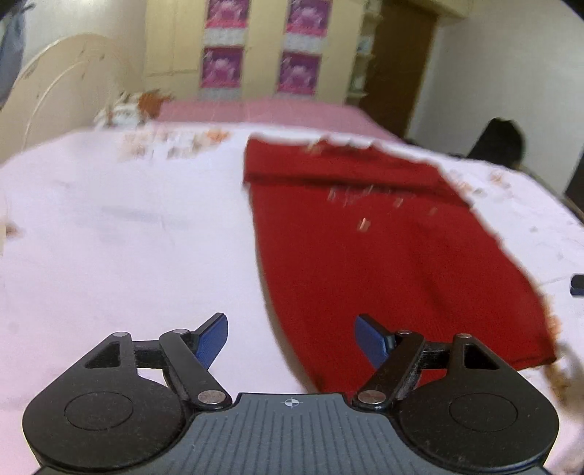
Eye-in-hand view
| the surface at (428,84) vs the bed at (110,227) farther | the surface at (428,84) |
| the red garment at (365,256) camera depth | 12 inches |
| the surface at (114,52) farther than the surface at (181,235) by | 36 inches |
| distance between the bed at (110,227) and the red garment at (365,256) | 12 inches |
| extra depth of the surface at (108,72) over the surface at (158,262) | 38 inches |
